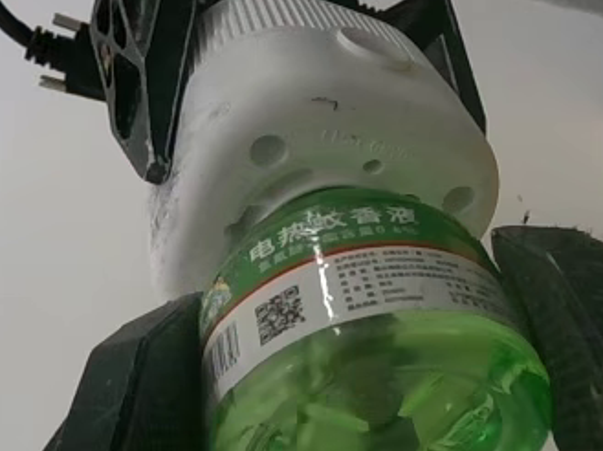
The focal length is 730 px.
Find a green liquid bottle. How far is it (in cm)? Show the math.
Location: (367, 358)
Endpoints: (201, 375), (538, 356)
Apparent span = sqrt((538 - 201)^2 + (375 - 356)^2) = 338 px
True span: about 3.8 cm
Distance from the camera = focal length * true span / apparent span = 730 * 3.8 / 338 = 8.2 cm
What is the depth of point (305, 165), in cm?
10.9
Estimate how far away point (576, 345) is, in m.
0.07
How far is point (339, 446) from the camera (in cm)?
8.5
